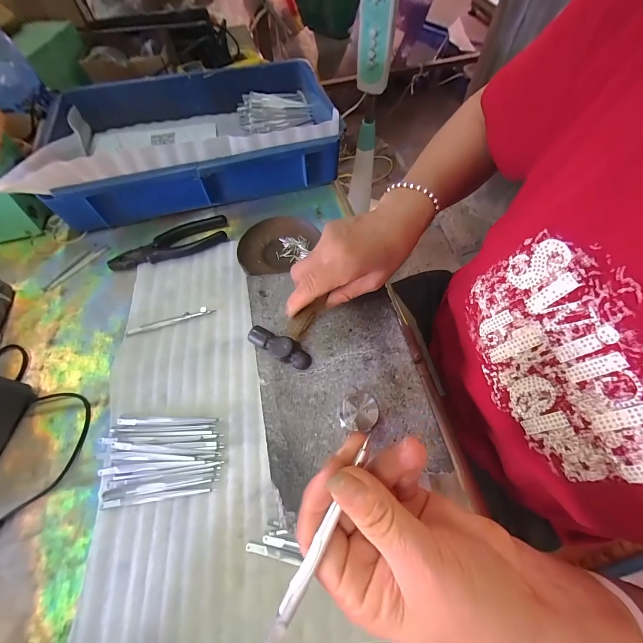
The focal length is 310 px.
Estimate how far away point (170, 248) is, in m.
0.438
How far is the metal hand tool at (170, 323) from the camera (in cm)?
39.1
